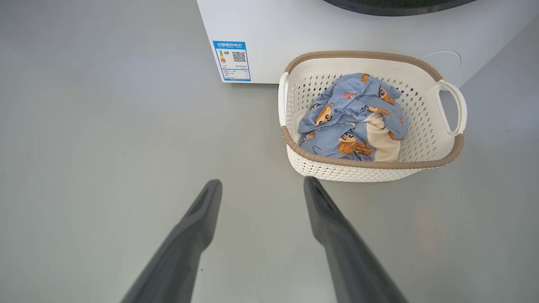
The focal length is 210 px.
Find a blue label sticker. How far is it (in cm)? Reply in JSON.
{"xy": [230, 51], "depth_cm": 40.3}
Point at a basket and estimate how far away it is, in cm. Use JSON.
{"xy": [431, 144], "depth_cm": 33.5}
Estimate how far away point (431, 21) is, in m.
0.319
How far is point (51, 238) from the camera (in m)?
0.365
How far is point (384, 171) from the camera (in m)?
0.295
